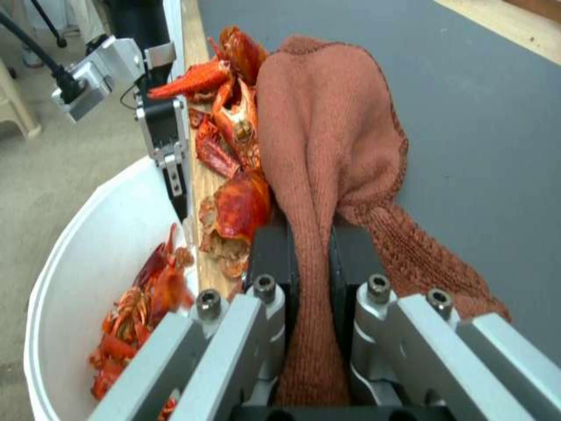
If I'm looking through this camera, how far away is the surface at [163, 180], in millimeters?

318 millimeters.

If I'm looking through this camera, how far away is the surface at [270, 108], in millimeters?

138 millimeters.

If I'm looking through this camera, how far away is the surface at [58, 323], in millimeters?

233 millimeters.

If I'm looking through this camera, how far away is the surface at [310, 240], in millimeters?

103 millimeters.

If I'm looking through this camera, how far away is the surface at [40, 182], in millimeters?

1318 millimeters.

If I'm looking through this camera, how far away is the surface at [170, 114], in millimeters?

271 millimeters.

